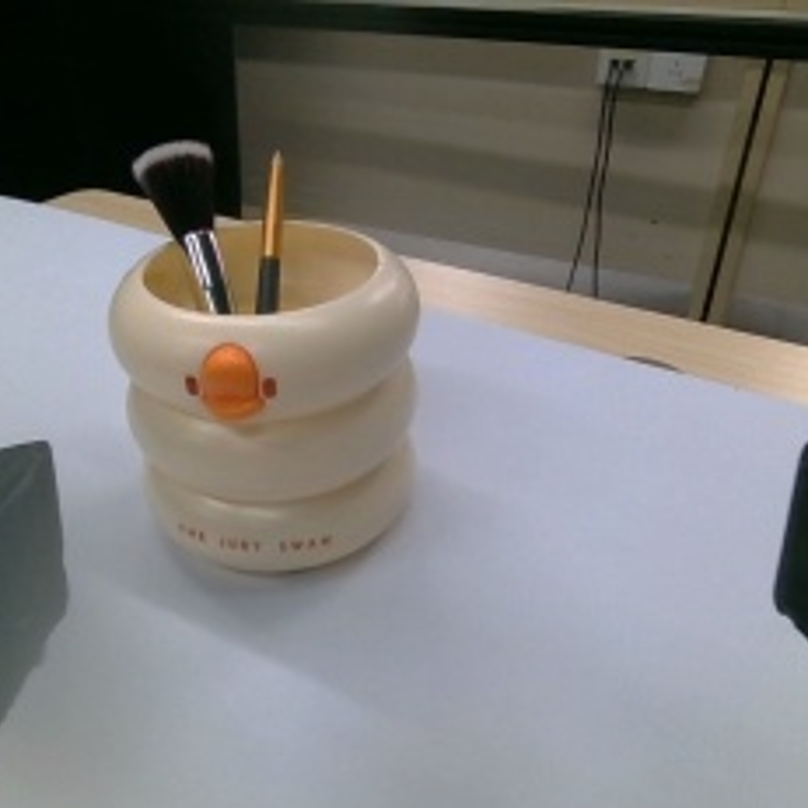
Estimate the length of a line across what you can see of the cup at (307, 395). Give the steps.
True size ≈ 9.4 cm
Opposite edges: (131, 395), (414, 395)
Apparent size = 414 - 131 = 283 px
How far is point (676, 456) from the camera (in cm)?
32.0
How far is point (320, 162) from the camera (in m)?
1.686
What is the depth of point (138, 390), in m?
0.253
